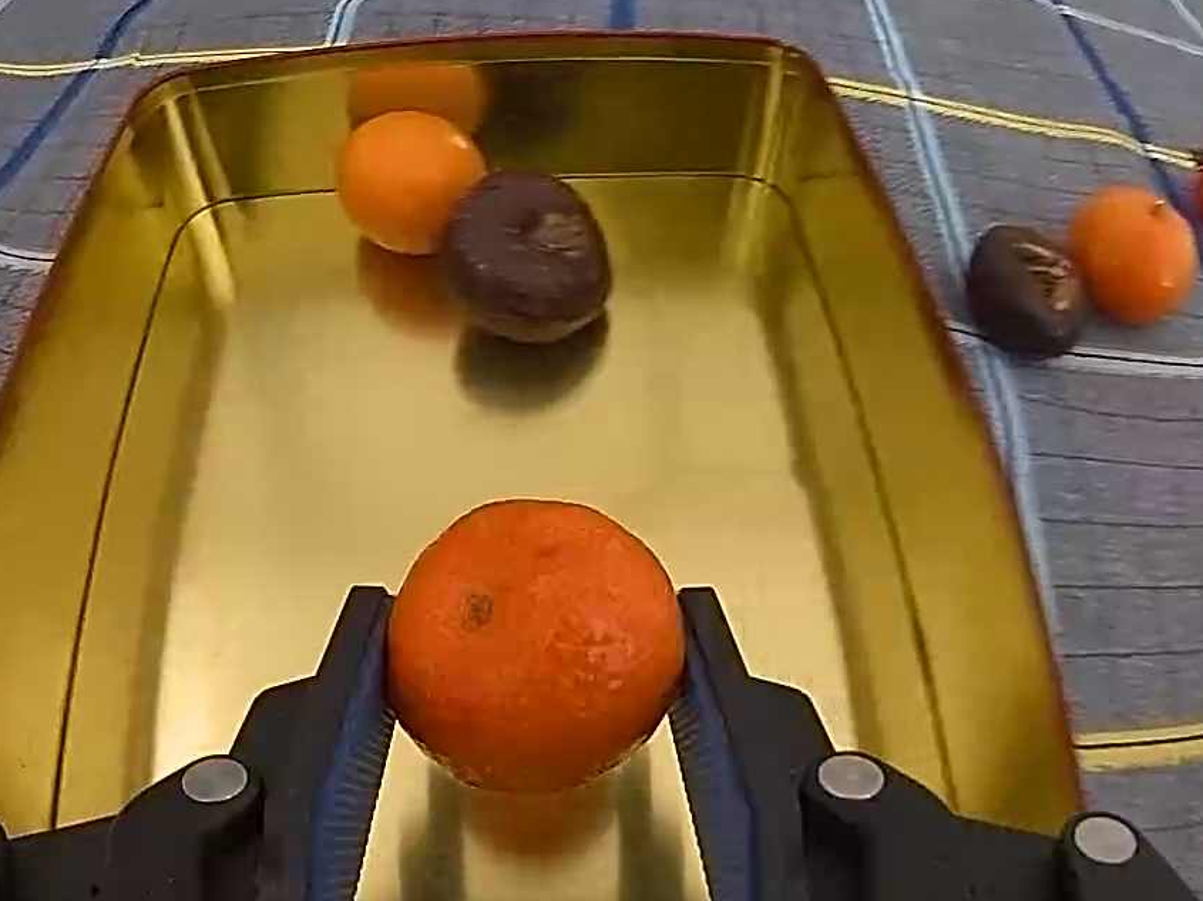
Operator: I'd like to know the width of the orange mandarin located at (537, 644).
A: 2.7 inches
B: 1.4 inches
Robot: B: 1.4 inches
Operator: Could a parallel gripper set to 2 inches close around the dark brown fruit located at (527, 256)?
A: Yes
B: No
Robot: A: Yes
Operator: how far away is the dark brown fruit located at (527, 256) from the gold tin tray located at (911, 335)
A: 15.3 inches
B: 3.3 inches
C: 7.1 inches
D: 32.9 inches
Robot: B: 3.3 inches
Operator: Compare the depth of the orange mandarin located at (537, 644) and the gold tin tray located at (911, 335); which is closer to the camera?
A: the gold tin tray
B: the orange mandarin
Robot: B: the orange mandarin
